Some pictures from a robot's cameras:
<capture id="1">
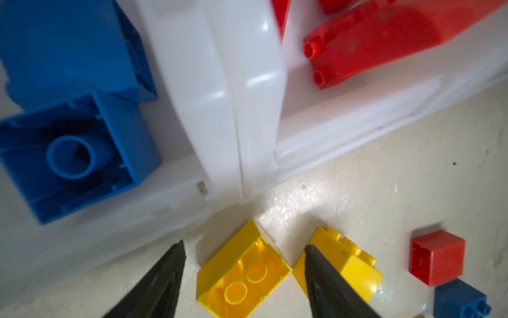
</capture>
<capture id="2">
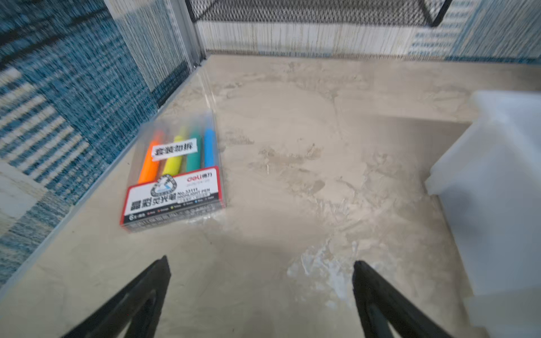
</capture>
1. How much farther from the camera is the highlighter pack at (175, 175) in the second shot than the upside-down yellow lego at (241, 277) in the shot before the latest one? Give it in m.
0.088 m
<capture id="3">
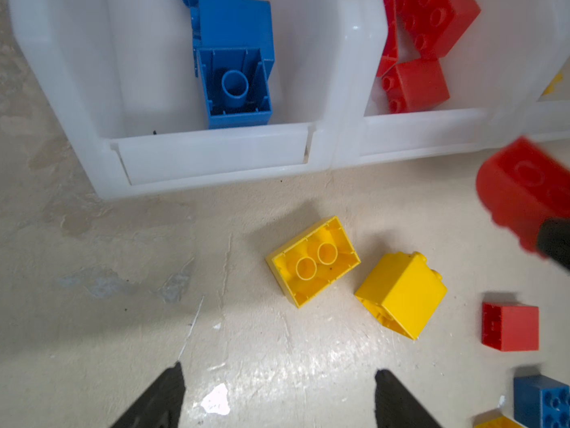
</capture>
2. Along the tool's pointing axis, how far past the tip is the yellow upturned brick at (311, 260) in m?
approx. 0.076 m
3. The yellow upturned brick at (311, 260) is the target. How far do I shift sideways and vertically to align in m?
right: 0.020 m, up: 0.000 m
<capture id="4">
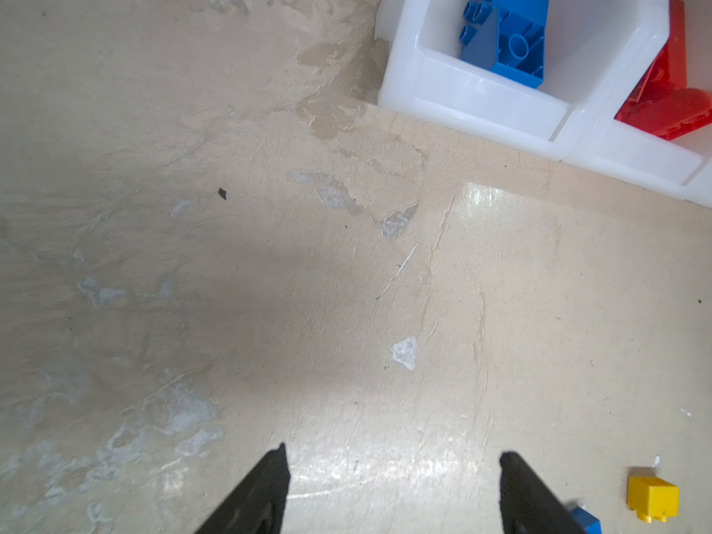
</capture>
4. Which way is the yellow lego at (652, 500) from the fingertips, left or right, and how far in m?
right: 0.180 m
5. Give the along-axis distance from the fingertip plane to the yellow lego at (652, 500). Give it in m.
approx. 0.077 m
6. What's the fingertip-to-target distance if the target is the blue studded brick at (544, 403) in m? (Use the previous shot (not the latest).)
approx. 0.238 m
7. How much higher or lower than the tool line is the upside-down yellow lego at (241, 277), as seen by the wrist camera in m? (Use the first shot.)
down: 0.020 m
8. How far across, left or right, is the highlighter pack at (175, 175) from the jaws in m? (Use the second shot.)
left: 0.085 m
